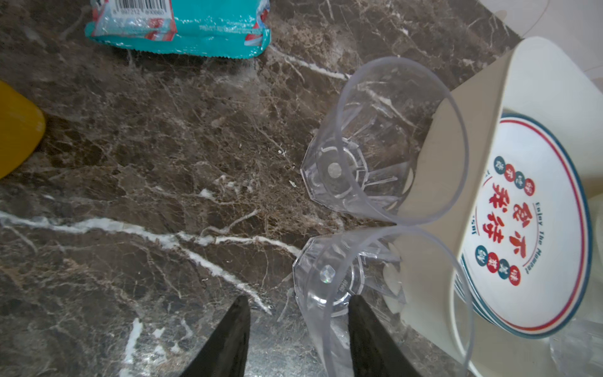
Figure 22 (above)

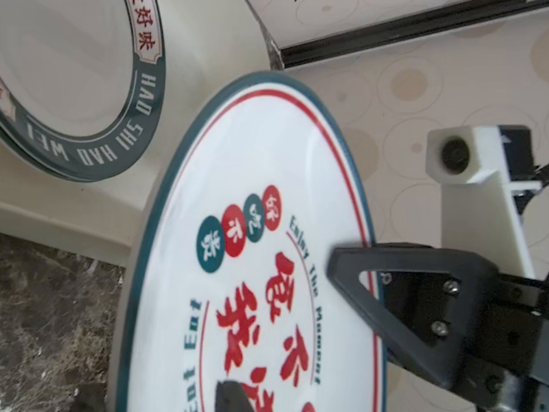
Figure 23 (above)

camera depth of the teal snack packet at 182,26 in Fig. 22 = 148 millimeters.
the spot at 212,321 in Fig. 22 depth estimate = 155 millimeters.
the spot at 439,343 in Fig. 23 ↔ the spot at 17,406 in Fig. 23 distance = 227 millimeters.
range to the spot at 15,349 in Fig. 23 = 218 millimeters.
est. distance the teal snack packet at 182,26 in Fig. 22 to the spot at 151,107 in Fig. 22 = 59 millimeters.
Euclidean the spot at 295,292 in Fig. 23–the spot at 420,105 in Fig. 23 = 708 millimeters.
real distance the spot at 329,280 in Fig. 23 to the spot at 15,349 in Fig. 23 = 175 millimeters.
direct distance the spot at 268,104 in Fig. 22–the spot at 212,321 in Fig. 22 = 166 millimeters.
